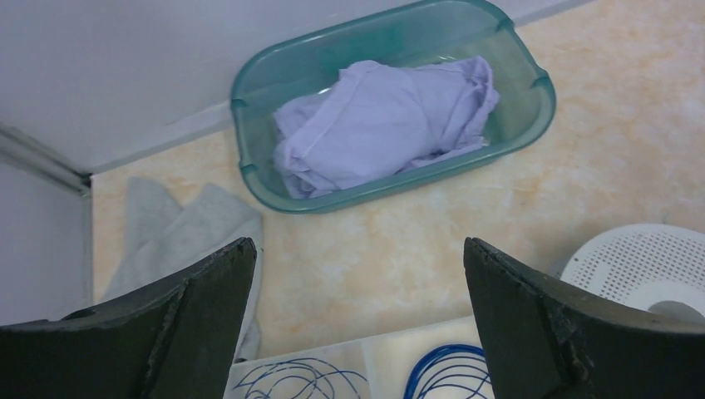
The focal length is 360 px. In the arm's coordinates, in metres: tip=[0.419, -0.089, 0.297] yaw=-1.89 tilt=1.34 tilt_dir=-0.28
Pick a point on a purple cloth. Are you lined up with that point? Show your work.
Purple cloth: pixel (397, 118)
Going straight down, the gripper lands at: (395, 329)
Gap right in the image ≈ 0.016 m
Gap up in the image ≈ 0.213 m
Image right, in the arm's axes = (cos(yaw), sin(yaw)) = (cos(-1.89), sin(-1.89)) = (-0.314, -0.949)
Image up, in the arm's axes = (-sin(yaw), cos(yaw)) = (0.949, -0.314)
Move = gap right × image right + gap up × image up = 0.016 × (-0.314, -0.949) + 0.213 × (0.949, -0.314) = (0.197, -0.082) m
Goal = tip + move = (0.419, -0.089) + (0.197, -0.082) = (0.616, -0.171) m
Length of the move = √(0.197² + (-0.082)²) = 0.213 m
Lined up (within 0.02 m)? 0.213 ≥ 0.02, so no
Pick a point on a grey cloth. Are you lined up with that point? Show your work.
Grey cloth: pixel (175, 234)
Going straight down, the gripper lands at: (395, 329)
Gap right in the image ≈ -0.275 m
Gap up in the image ≈ 0.113 m
Image right, in the arm's axes = (cos(yaw), sin(yaw)) = (cos(-1.89), sin(-1.89)) = (-0.314, -0.949)
Image up, in the arm's axes = (-sin(yaw), cos(yaw)) = (0.949, -0.314)
Move = gap right × image right + gap up × image up = -0.275 × (-0.314, -0.949) + 0.113 × (0.949, -0.314) = (0.194, 0.225) m
Goal = tip + move = (0.419, -0.089) + (0.194, 0.225) = (0.613, 0.136) m
Length of the move = √(0.194² + 0.225²) = 0.297 m
Lined up (within 0.02 m)? 0.297 ≥ 0.02, so no
